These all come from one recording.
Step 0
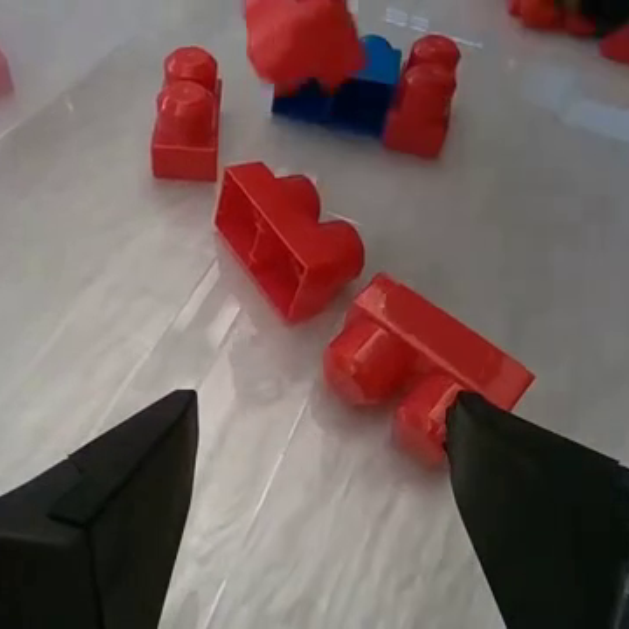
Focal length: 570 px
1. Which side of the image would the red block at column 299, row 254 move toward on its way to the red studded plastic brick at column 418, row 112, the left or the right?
right
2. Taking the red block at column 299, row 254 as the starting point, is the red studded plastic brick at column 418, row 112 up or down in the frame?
up
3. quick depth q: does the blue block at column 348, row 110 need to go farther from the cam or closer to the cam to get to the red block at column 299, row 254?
closer
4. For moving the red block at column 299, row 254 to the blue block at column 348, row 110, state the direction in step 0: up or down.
up
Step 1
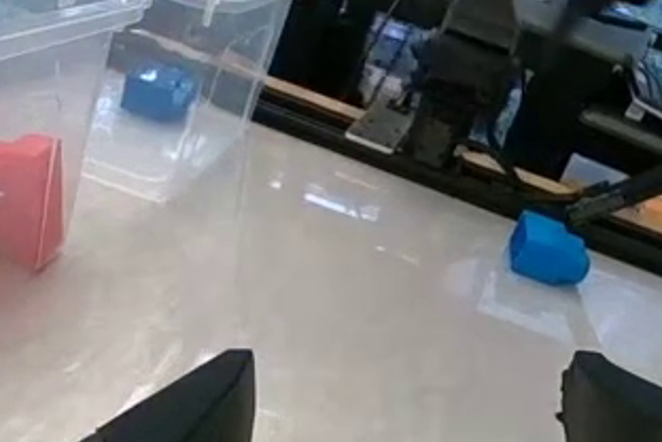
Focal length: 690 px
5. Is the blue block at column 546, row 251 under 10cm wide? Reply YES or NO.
YES
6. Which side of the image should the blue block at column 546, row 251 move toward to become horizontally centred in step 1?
left
